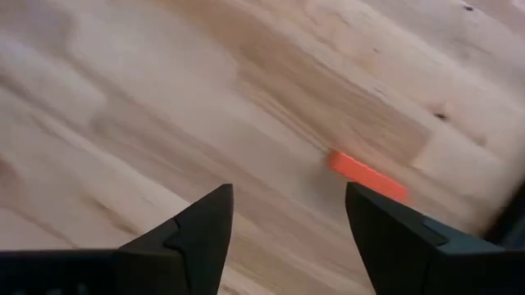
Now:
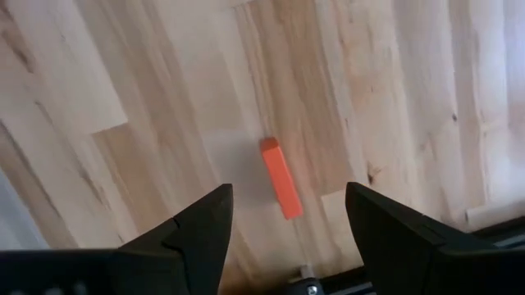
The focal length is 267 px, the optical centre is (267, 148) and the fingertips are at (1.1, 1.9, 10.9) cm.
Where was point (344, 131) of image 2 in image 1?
[383, 99]
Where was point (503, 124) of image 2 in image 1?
out of view
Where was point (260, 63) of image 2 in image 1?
[278, 106]
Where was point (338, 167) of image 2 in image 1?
[403, 130]
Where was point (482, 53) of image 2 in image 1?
out of view
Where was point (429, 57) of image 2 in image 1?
out of view
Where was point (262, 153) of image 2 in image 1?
[331, 166]
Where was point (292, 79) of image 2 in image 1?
[310, 97]
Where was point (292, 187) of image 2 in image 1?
[379, 175]
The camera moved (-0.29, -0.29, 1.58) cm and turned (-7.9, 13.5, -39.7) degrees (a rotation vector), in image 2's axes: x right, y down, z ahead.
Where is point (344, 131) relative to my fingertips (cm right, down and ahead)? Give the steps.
Match in image 1: (383, 99)
Lens distortion: small
Without the rotation = (383, 99) rotated by (7.9, -13.5, 39.7) degrees = (335, 129)
Shift in x = 335 − 344 = -9 px, too small to triangulate
Depth ≈ 22.9 cm
Right of the camera = (x − centre x) × depth ÷ focal length = (344 − 267) × 22.9 ÷ 267 = 6.6 cm
Down from the camera = (y − centre y) × depth ÷ focal length = (131 − 148) × 22.9 ÷ 267 = -1.5 cm
Offset = (right, down, depth) − fingertips = (6.6, -1.5, 22.9) − (1.1, 1.9, 10.9) = (5.5, -3.4, 12.0) cm
Would the fingertips close on that exact spot? no
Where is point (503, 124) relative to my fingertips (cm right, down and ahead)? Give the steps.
Match in image 1: out of view, so can't triangulate
Depth ≈ 23.8 cm
Right of the camera ≈ 21.3 cm
Down from the camera ≈ -2.1 cm
Offset = (right, down, depth) − fingertips = (21.3, -2.1, 23.8) − (1.1, 1.9, 10.9) = (20.2, -4.0, 12.9) cm
Would the fingertips close on that exact spot? no
